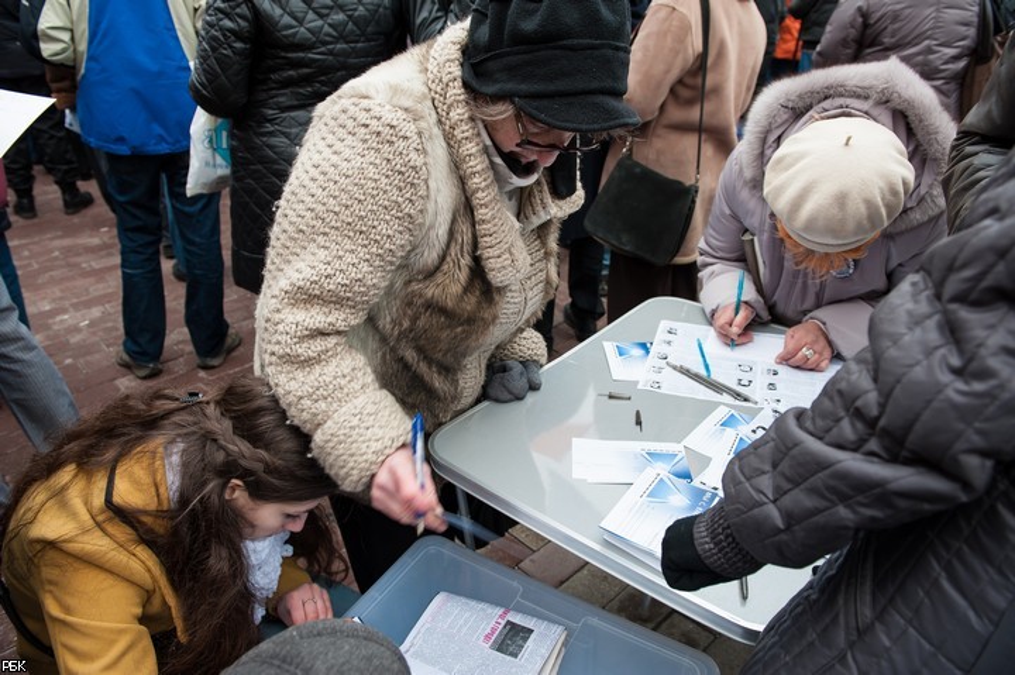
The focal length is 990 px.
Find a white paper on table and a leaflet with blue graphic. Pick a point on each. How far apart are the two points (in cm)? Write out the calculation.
White paper on table: pixel (730, 368), depth ≈ 178.4 cm
Leaflet with blue graphic: pixel (625, 460), depth ≈ 154.0 cm
Gap across the image ≈ 25.7 cm
Depth gap = 178.4 − 154.0 = 24.4 cm
Straight-line distance = √(gap across the image² + depth gap²) = √(25.7² + 24.4²) = 35.4 cm
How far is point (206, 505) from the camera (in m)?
1.371
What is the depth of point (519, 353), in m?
1.733
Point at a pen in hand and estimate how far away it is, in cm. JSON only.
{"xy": [419, 461], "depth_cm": 135.7}
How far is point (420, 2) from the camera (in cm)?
219.5
